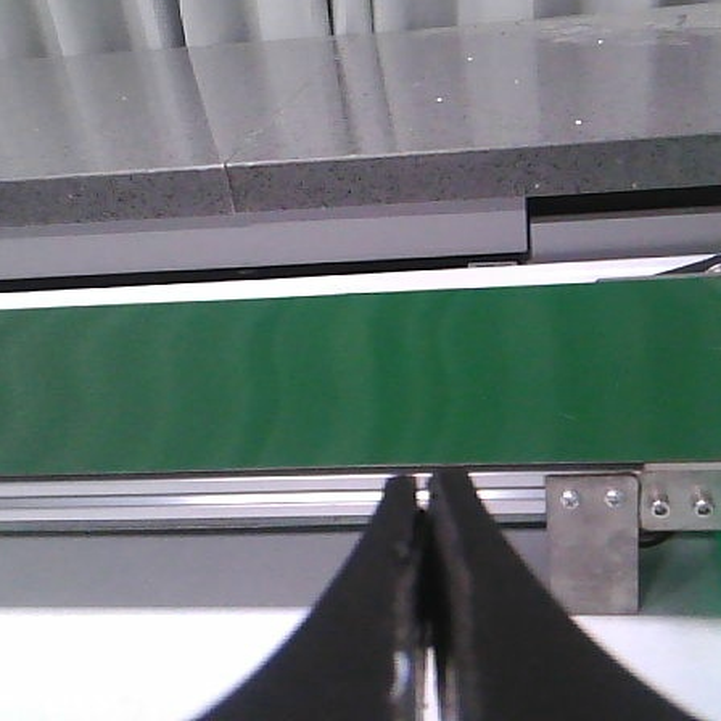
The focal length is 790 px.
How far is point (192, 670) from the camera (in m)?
0.31
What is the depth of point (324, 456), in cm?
31.0
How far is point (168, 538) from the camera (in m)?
0.38
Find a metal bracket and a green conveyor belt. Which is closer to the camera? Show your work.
Metal bracket: pixel (591, 507), depth ~ 29.4 cm
Green conveyor belt: pixel (667, 367), depth ~ 34.2 cm
Depths: 29.4 < 34.2
Answer: metal bracket
